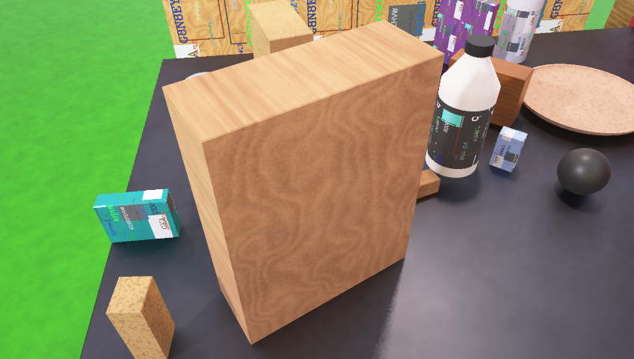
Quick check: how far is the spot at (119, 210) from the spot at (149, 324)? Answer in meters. 0.155 m
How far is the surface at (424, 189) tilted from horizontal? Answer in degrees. 90°
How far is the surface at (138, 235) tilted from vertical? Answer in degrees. 0°
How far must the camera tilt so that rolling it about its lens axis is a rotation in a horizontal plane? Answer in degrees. 47°
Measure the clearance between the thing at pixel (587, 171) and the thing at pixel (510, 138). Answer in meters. 0.046 m
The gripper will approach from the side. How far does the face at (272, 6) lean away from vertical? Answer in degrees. 90°
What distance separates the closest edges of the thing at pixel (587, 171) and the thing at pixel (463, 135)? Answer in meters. 0.091 m
